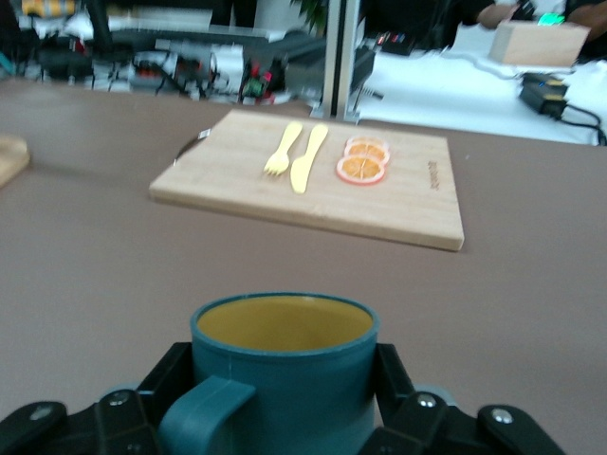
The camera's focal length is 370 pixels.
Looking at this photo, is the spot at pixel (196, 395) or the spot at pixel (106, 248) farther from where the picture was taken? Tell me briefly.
The spot at pixel (106, 248) lies farther out.
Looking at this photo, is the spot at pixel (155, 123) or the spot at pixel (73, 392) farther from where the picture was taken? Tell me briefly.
The spot at pixel (155, 123) lies farther out.
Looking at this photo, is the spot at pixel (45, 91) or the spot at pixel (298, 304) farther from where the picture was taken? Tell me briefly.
The spot at pixel (45, 91) lies farther out.
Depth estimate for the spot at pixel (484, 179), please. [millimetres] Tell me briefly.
Close to 471 millimetres.
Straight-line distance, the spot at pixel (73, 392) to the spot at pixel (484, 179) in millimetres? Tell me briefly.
roughly 477 millimetres
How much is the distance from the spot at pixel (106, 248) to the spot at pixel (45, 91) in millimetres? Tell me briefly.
It's about 526 millimetres.
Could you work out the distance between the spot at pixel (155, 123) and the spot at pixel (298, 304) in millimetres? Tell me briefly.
Looks like 505 millimetres.
